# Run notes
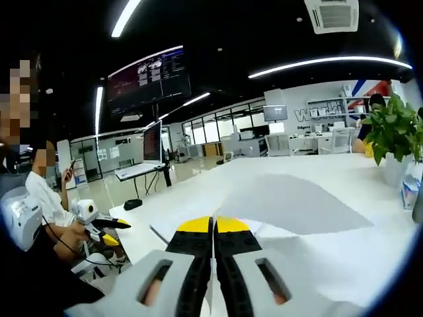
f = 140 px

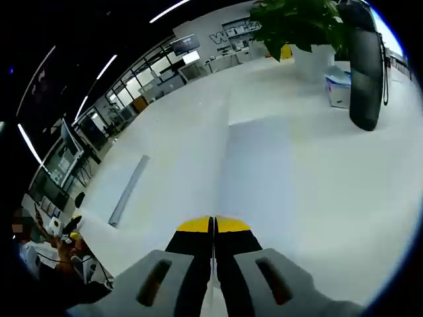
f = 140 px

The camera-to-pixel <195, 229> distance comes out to 0.085 m.
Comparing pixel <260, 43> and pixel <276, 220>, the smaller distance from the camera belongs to pixel <276, 220>.
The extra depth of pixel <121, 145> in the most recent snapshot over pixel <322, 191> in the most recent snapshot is 0.552 m.
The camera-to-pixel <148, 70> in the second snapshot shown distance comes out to 4.380 m.
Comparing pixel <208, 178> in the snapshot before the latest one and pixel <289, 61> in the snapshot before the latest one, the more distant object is pixel <289, 61> in the snapshot before the latest one.
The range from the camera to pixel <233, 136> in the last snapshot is 0.275 m.
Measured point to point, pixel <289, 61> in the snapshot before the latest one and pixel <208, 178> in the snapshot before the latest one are 3.627 m apart.
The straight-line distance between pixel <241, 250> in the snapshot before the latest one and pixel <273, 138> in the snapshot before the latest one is 2.747 m.
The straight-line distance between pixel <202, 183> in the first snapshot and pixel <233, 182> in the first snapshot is 0.183 m.
